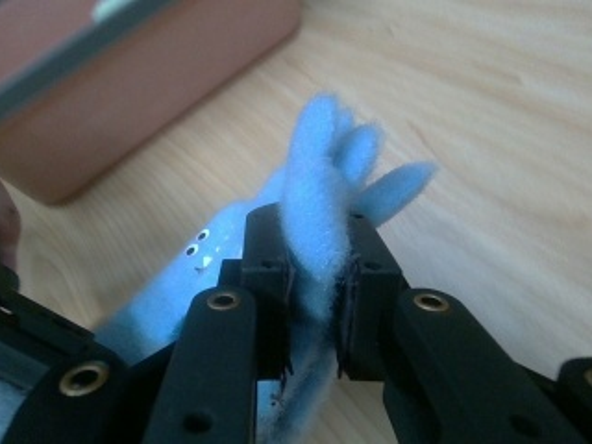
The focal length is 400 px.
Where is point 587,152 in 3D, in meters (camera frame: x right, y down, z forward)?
(0.134, -0.032, 0.196)

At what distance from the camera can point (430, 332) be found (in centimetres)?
6.5

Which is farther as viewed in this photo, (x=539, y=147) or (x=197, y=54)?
(x=197, y=54)

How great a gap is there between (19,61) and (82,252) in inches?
9.02

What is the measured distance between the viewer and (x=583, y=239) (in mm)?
174

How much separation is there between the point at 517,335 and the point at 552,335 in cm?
1.2

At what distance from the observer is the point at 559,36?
24.1 cm

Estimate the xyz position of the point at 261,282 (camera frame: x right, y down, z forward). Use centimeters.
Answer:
(-0.7, 1.1, 7.6)

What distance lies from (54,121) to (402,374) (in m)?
0.247

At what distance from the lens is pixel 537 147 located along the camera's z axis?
20.4 centimetres

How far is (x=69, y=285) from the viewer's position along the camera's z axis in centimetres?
23.0

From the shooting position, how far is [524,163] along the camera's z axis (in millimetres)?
200

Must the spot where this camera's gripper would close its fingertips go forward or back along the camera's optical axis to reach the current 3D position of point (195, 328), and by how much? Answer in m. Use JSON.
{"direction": "back", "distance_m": 0.049}

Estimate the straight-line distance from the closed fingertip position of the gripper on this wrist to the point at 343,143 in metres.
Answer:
0.031

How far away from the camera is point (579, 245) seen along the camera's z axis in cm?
17.3

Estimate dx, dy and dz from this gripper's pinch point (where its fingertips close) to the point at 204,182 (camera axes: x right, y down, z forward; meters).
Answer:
(-0.057, -0.031, 0.136)

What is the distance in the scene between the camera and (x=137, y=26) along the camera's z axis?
0.740 feet

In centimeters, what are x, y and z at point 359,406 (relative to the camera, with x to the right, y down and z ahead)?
(2.4, 7.2, 15.9)

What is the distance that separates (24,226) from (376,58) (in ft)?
0.885

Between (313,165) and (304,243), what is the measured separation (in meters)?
0.021

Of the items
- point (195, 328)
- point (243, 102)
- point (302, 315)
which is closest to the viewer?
point (195, 328)

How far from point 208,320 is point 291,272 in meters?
0.023

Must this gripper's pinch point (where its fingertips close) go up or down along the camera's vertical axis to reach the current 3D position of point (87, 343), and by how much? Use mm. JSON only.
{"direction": "down", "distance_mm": 21}

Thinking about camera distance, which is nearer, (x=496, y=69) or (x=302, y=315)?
(x=302, y=315)

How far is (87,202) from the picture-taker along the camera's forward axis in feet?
0.874

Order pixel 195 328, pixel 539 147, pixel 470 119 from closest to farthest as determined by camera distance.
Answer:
pixel 195 328
pixel 539 147
pixel 470 119

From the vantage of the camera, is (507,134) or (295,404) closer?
(295,404)
